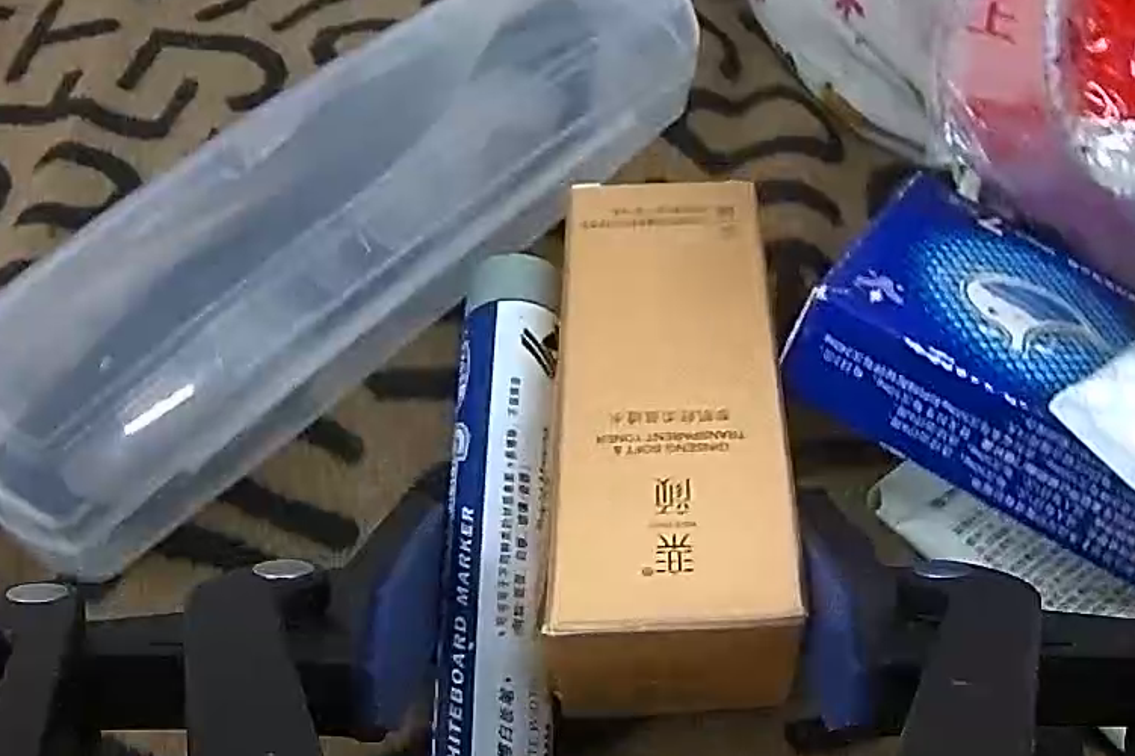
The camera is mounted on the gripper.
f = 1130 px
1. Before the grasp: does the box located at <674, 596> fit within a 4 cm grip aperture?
yes
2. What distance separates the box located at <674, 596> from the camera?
119 mm
